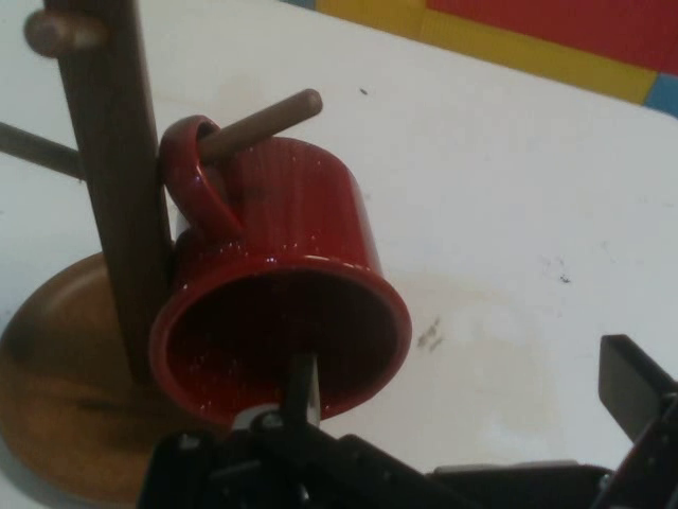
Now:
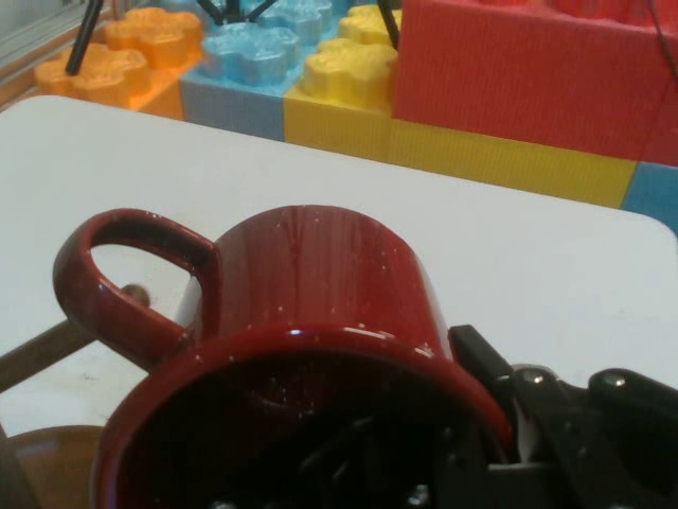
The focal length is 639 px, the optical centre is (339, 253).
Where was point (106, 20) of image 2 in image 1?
out of view
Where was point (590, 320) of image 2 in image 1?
[612, 200]
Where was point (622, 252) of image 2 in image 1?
[644, 145]
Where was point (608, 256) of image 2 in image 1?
[632, 147]
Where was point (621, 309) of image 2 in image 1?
[640, 193]
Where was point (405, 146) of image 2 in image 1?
[433, 38]
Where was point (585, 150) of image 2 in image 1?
[608, 55]
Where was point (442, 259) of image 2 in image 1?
[482, 138]
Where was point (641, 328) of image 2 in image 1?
[656, 210]
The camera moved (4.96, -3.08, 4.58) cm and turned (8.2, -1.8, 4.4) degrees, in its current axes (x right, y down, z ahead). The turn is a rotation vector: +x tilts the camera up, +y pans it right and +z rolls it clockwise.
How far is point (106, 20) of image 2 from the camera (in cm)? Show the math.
Match in image 1: out of view, so can't triangulate
Depth by eye ≈ 92.9 cm
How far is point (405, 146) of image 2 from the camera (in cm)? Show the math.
Match in image 1: (433, 38)
Lens distortion: small
Without the rotation = (433, 38) rotated by (-8.2, 1.8, -4.4) degrees = (437, 128)
Disparity in x = 437 − 405 = 32 px
Pixels from centre = 437 − 339 = 98 px
Depth = (focal length × move right − pixels from centre × move ahead) ÷ disparity = (639 × 4.96 − 98 × 4.58) ÷ 32 = (3169.44 − 448.84) ÷ 32 = 2720.6 ÷ 32 = 85.0 cm
